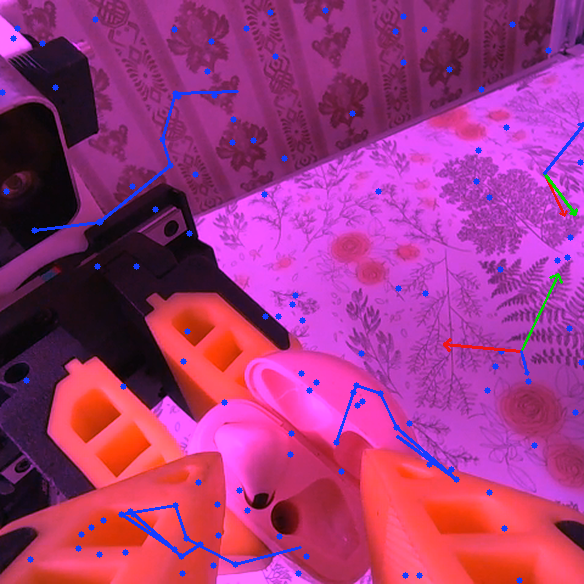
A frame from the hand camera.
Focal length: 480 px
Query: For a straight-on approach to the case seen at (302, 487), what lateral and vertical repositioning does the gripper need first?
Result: 0.1 in to the right; 0.4 in down
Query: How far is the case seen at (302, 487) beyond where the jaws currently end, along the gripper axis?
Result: About 0.2 in
